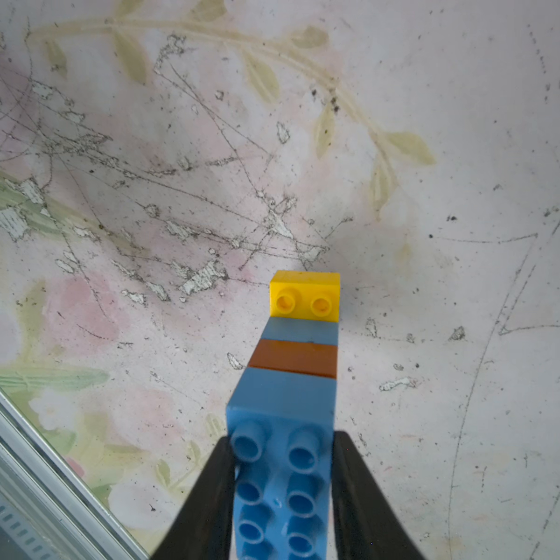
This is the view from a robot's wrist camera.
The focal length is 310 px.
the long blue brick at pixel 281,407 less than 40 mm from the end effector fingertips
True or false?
true
